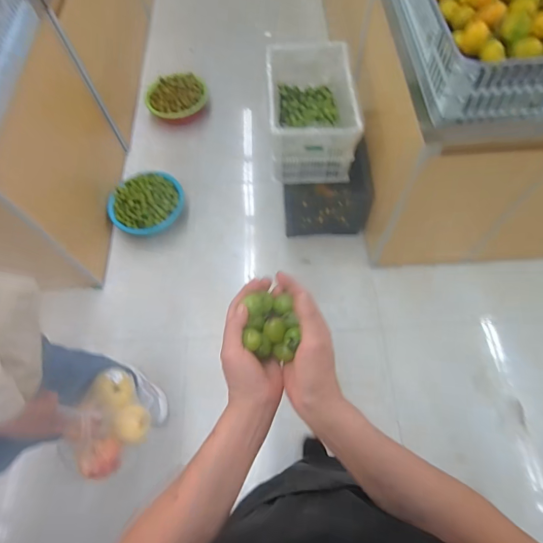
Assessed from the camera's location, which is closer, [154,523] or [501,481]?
[154,523]

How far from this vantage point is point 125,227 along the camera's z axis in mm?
1617

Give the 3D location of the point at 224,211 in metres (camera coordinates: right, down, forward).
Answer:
(-0.234, -0.296, 1.773)

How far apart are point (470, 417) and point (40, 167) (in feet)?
5.845

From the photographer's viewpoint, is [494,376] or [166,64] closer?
[494,376]

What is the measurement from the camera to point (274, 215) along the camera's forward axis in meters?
1.588

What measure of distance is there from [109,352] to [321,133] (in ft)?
3.829

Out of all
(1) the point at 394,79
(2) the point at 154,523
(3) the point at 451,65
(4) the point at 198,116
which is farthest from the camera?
(4) the point at 198,116

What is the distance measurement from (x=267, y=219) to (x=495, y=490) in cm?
128.7

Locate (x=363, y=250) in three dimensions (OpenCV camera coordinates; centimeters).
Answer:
(39.8, -9.2, 157.3)

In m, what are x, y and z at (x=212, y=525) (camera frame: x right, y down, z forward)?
(-0.059, 0.254, 0.359)

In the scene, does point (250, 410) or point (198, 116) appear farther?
point (198, 116)

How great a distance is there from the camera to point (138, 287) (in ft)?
5.144

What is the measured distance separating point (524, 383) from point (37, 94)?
2094mm

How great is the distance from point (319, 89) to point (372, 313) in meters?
0.963

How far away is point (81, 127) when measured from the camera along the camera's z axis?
150.4 cm

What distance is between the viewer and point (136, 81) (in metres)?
2.042

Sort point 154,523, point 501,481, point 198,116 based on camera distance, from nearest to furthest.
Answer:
point 154,523 → point 501,481 → point 198,116

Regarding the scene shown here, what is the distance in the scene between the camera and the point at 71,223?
1465 millimetres

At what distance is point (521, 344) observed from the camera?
4.663 feet

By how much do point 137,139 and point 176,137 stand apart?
8.32 inches

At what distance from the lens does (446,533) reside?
32.4 centimetres

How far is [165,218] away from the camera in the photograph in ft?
5.335
